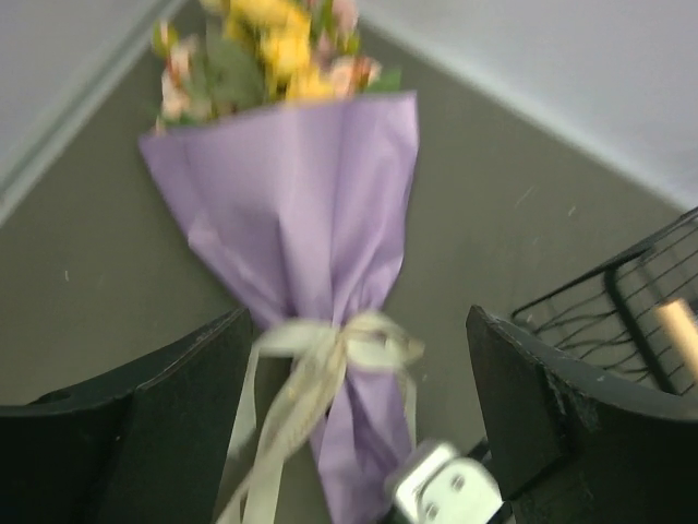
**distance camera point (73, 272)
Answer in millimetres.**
That's 356 mm.

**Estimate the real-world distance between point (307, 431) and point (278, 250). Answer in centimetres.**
Straight line: 14.6 cm.

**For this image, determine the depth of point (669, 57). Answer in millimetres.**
522 mm.

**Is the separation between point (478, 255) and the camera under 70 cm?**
Yes

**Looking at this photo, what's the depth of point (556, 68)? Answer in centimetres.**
Estimated at 57.5 cm.

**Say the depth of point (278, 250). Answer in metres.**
It's roughly 0.355 m from the lens.

